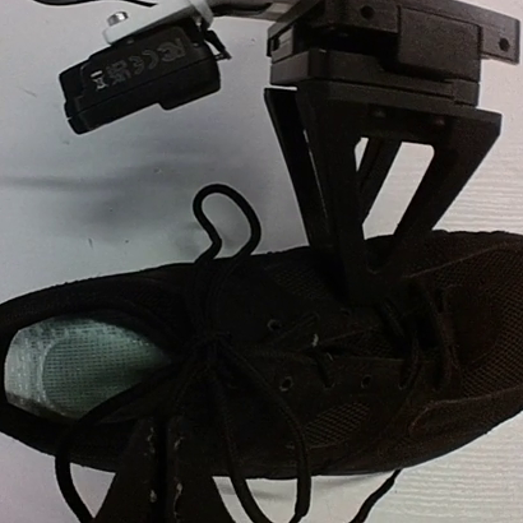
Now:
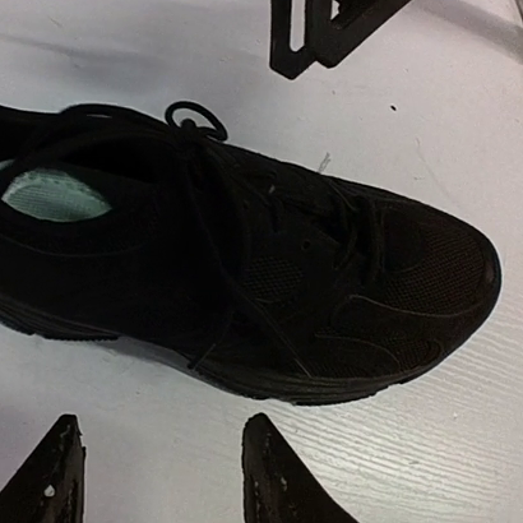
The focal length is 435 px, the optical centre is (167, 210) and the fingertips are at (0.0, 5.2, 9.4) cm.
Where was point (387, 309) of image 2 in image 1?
[469, 401]
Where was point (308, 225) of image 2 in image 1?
[362, 359]
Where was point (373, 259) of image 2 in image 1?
[443, 360]
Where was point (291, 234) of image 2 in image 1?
[347, 379]
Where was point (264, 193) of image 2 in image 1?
[308, 351]
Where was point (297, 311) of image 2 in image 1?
[368, 445]
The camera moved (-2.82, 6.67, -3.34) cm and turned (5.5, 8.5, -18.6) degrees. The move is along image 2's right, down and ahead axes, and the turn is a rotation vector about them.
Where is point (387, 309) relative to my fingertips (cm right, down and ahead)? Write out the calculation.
Same point in image 1: (469, 401)
Lens distortion: too large to triangulate
Depth by eye ~ 15.5 cm
Right of the camera ~ 8.7 cm
Down from the camera ~ 3.9 cm
Offset = (right, down, depth) - fingertips = (8.7, 3.9, 15.5) - (0.0, 5.2, 9.4) = (8.7, -1.3, 6.1) cm
Between the fingers? no
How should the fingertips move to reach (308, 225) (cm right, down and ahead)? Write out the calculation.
Same point in image 1: (362, 359)
Lens distortion: too large to triangulate
Depth by eye ~ 15.4 cm
Right of the camera = (x - centre x) * depth / focal length = (308 - 167) * 15.4 / 435 = 5.0 cm
Down from the camera = (y - centre y) * depth / focal length = (225 - 210) * 15.4 / 435 = 0.5 cm
Offset = (right, down, depth) - fingertips = (5.0, 0.5, 15.4) - (0.0, 5.2, 9.4) = (5.0, -4.7, 6.0) cm
Between the fingers? no
